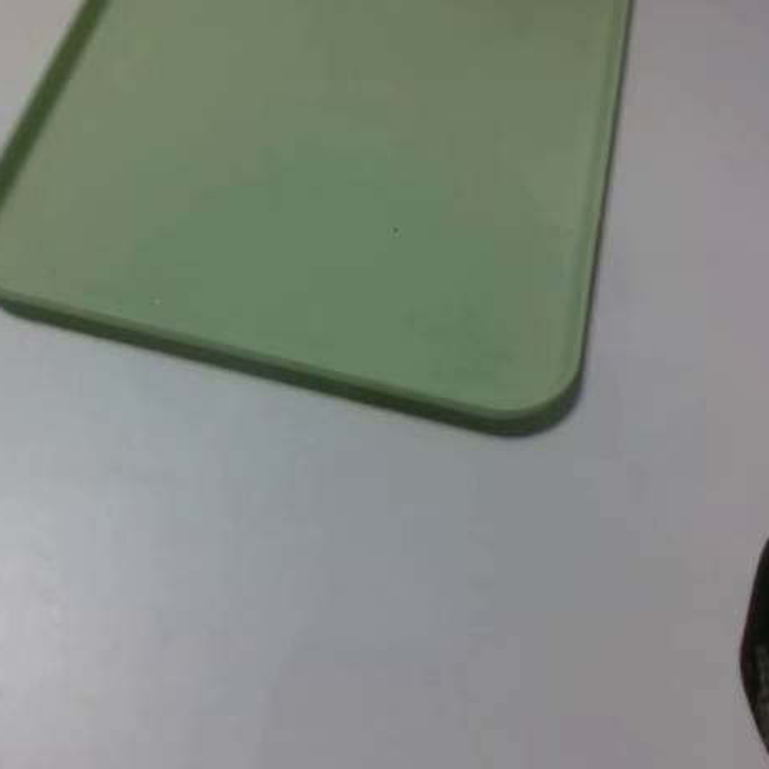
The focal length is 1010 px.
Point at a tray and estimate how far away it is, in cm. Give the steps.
Location: (332, 173)
Opposite edges: (17, 127), (602, 208)
Size in pixels = sqrt((602 - 17)^2 + (208 - 127)^2) = 591 px
True size: about 27.0 cm
Depth = focal length * true size / size in pixels = 1010 * 27.0 / 591 = 46.1 cm
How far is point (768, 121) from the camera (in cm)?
49.2
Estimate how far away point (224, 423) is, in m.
0.402
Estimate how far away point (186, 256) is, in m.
0.442
